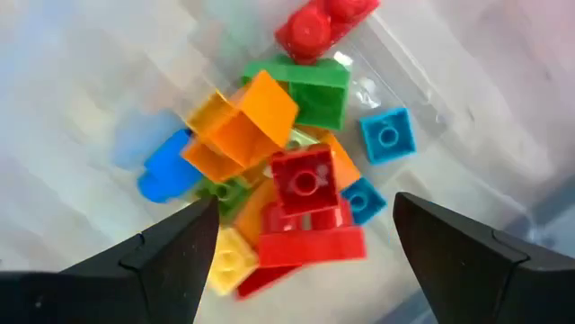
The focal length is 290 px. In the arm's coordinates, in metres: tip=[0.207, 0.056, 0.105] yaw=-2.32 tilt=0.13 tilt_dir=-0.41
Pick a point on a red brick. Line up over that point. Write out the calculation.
Red brick: pixel (305, 184)
Spot straight below the gripper: (310, 177)
Error right in the picture ≈ -0.003 m
Error up in the picture ≈ -0.003 m
Picture right, in the arm's axes = (cos(yaw), sin(yaw)) = (cos(-2.32), sin(-2.32)) = (-0.681, -0.732)
Picture up, in the arm's axes = (-sin(yaw), cos(yaw)) = (0.732, -0.681)
Move = error right × picture right + error up × picture up = -0.003 × (-0.681, -0.732) + (-0.003) × (0.732, -0.681) = (0.000, 0.004) m
Target = tip + move = (0.207, 0.056) + (0.000, 0.004) = (0.207, 0.060) m
Length of the move = √(0.000² + 0.004²) = 0.004 m
Lined up to begin with (within 0.02 m)? 0.004 < 0.02, so yes
